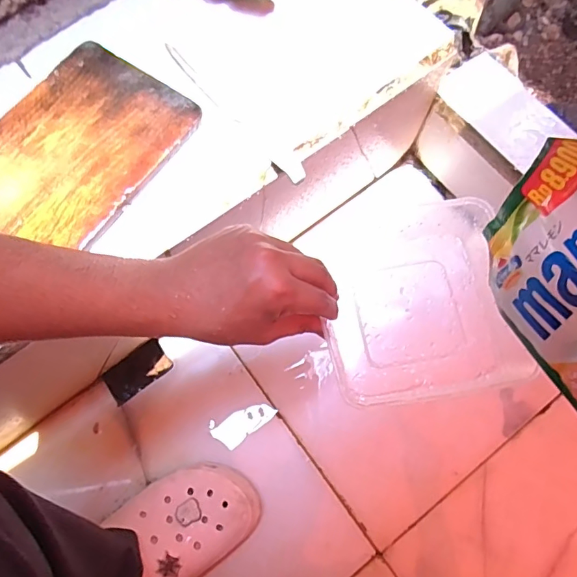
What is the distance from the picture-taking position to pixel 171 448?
566 millimetres

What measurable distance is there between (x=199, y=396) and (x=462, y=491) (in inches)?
13.45

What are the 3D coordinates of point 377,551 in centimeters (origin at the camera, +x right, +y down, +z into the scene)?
(10.2, 30.2, 52.2)

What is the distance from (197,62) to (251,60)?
5.8 centimetres

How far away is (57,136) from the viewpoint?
0.452 metres

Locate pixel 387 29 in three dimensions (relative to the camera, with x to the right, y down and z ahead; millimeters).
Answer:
(111, -291, 510)

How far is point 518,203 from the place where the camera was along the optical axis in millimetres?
308

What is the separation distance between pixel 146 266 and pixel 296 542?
1.310ft

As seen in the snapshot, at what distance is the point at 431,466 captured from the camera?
54.6 cm

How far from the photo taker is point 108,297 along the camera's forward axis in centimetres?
27.4

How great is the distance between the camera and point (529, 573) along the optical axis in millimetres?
514

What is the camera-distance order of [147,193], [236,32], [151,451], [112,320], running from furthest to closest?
[151,451], [236,32], [147,193], [112,320]

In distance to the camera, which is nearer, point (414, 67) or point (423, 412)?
point (414, 67)

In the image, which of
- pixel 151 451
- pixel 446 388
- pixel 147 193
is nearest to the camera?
pixel 446 388

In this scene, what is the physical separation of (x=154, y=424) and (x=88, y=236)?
10.39 inches

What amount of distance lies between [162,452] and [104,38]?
483 mm

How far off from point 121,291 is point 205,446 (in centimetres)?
34.9

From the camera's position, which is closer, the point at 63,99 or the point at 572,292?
the point at 572,292

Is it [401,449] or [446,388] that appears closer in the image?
[446,388]

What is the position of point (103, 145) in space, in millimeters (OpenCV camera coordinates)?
(-183, -142, 448)

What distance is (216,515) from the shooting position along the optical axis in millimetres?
492

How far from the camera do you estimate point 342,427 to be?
1.847ft

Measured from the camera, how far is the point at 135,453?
22.13 inches
